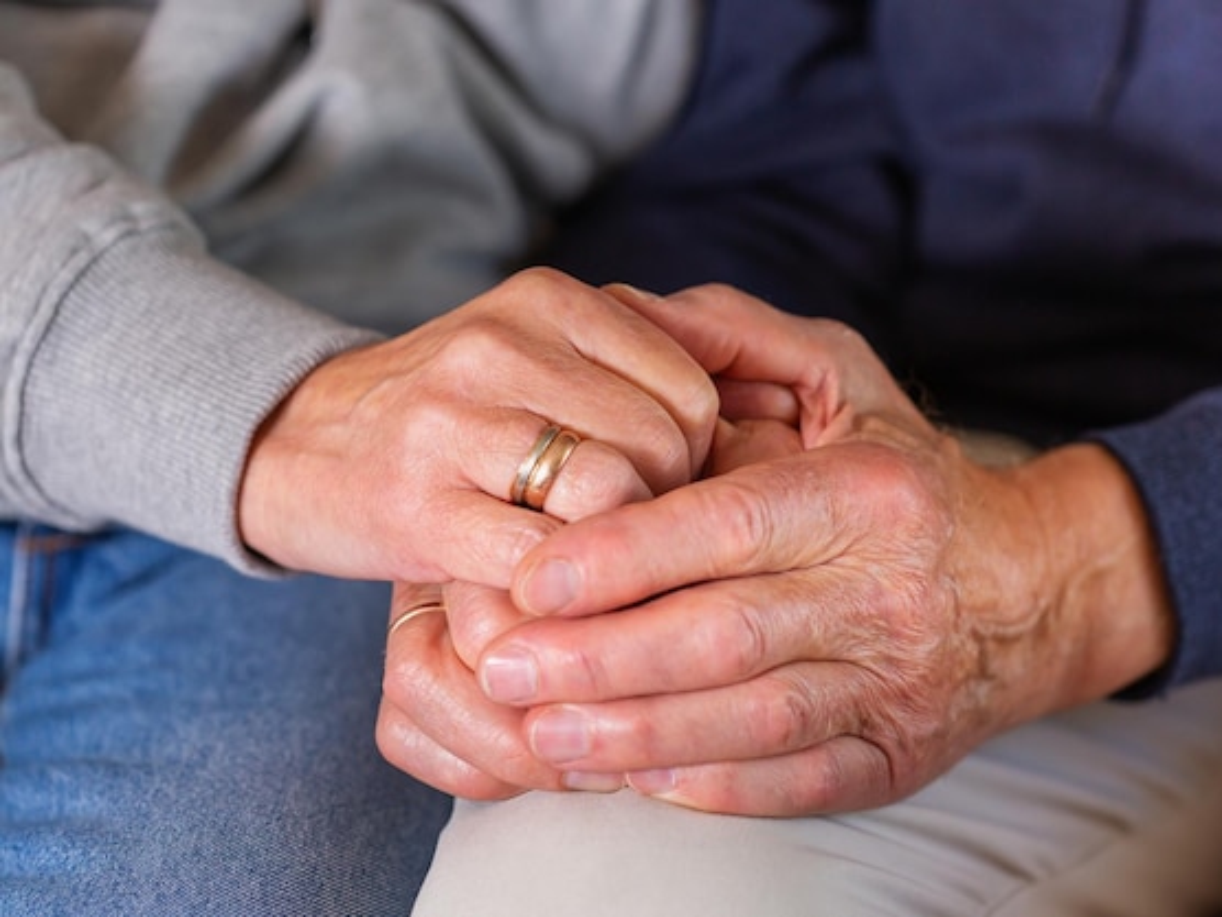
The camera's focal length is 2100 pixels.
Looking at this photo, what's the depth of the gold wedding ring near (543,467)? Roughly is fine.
Approximately 0.45m.
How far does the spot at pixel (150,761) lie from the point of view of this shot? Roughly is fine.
Approximately 0.51m.
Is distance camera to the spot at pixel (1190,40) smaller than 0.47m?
No.
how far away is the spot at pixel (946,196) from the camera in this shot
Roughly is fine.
Approximately 0.67m.
